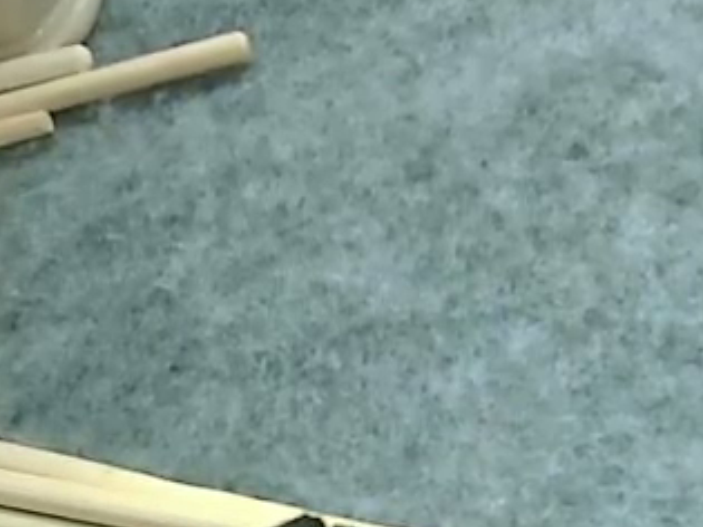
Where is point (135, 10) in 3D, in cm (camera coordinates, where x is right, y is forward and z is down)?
(-4.4, 21.2, -5.1)

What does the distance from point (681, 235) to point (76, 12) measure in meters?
0.126

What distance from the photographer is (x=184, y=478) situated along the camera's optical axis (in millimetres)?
162

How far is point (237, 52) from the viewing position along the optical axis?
19.7cm

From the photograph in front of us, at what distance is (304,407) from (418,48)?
72 mm

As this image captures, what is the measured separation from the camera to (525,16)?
18.8cm

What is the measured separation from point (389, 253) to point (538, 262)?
0.083ft

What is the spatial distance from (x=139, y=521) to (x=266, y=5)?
0.104 metres

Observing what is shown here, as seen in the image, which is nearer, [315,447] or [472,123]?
[315,447]

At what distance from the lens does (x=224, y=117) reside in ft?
0.636

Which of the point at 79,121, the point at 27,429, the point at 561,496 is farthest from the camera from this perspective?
the point at 79,121

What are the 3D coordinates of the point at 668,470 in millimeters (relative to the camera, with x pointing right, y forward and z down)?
(47, 147, 31)

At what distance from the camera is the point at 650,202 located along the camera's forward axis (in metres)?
0.166

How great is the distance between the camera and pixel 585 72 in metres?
0.180

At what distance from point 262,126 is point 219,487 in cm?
6.9

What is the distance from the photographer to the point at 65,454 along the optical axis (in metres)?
0.169

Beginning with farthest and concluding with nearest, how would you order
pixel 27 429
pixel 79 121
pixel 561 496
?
pixel 79 121 → pixel 27 429 → pixel 561 496

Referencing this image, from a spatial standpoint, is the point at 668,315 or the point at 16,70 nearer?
the point at 668,315

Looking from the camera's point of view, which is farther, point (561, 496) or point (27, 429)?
point (27, 429)

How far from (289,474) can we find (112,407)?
0.034 metres

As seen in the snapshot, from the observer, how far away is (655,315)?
15.8 centimetres

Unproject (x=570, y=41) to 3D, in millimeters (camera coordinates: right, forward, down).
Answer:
(39, 184, -40)

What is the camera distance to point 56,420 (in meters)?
0.173
